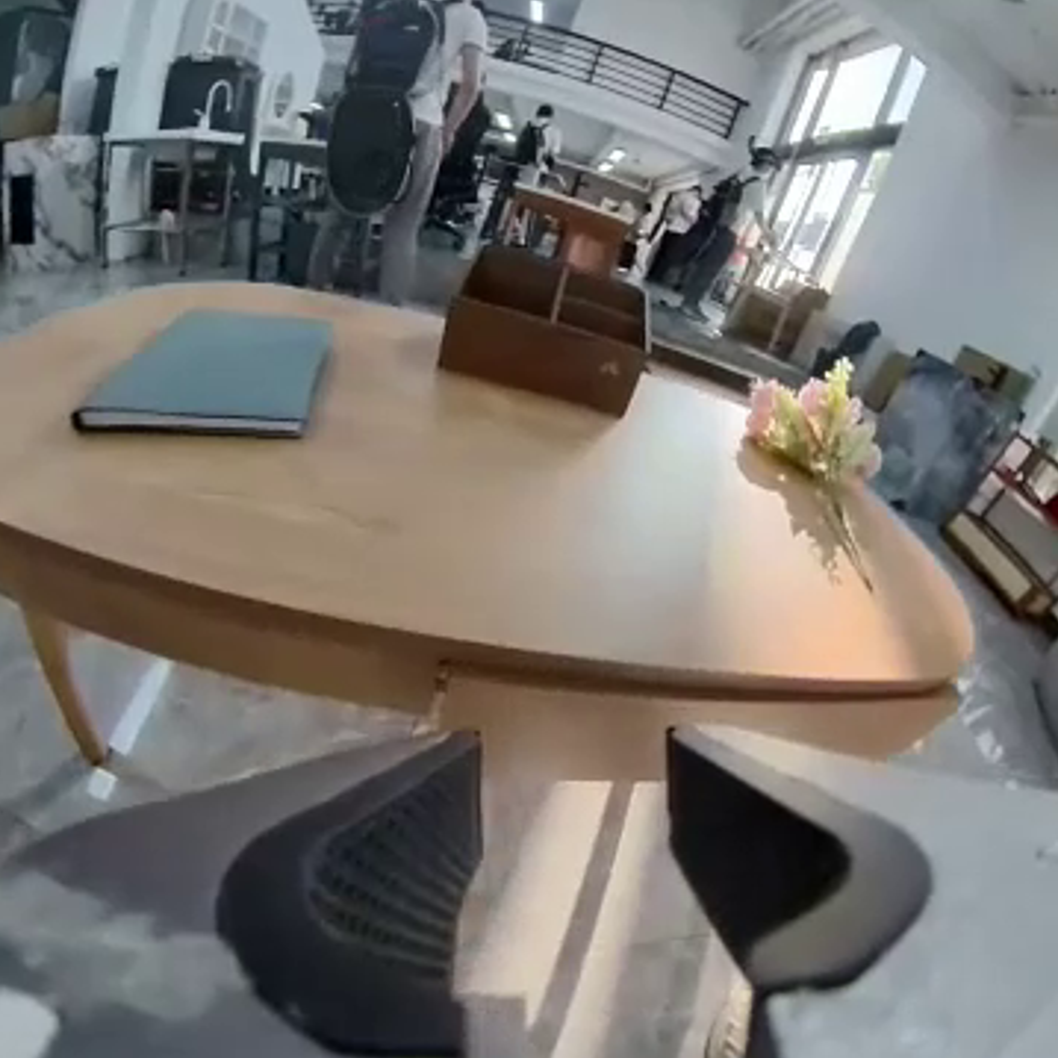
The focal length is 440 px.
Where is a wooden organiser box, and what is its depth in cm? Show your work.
Pixel: (534, 325)
Edge pixels: (451, 300), (647, 354)
Size in the image = sqrt((647 - 451)**2 + (354 - 300)**2) = 203 px
Actual size ~ 18.5 cm
Distance from the camera = focal length * actual size / size in the image = 440 * 18.5 / 203 = 40.1 cm
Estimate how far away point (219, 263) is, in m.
2.025
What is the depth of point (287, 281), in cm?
213.8
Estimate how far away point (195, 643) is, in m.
0.214
